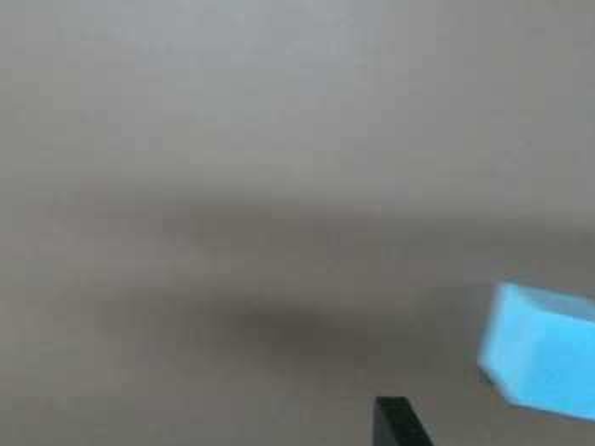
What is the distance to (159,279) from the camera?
46.3cm

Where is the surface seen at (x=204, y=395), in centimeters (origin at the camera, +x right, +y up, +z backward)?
(-6.8, -12.3, -48.4)

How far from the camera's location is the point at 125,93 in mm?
432

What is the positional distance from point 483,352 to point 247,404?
16.9 centimetres

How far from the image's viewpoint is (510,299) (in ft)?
1.530

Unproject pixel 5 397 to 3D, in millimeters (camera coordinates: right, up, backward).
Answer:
(-214, -128, -478)

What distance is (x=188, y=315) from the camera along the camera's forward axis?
470mm

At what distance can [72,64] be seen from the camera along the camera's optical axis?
1.397 ft

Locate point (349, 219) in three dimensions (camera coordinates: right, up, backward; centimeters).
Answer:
(3.4, 0.3, -46.0)

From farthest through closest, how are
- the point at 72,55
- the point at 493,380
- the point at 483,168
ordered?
1. the point at 493,380
2. the point at 483,168
3. the point at 72,55

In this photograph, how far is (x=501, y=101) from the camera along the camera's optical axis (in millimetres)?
446

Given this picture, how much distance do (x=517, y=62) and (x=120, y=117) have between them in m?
0.264

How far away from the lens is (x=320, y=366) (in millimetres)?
483

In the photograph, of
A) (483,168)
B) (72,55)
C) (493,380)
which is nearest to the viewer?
(72,55)

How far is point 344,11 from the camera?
428mm

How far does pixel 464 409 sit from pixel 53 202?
32.2 cm

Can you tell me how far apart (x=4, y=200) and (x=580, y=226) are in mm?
394

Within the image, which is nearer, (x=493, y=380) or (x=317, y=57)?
(x=317, y=57)

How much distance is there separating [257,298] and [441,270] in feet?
0.419

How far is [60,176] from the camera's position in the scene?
443 mm

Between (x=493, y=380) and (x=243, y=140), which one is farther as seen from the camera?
(x=493, y=380)

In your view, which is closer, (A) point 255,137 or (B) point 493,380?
(A) point 255,137

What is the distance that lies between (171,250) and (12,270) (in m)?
0.116
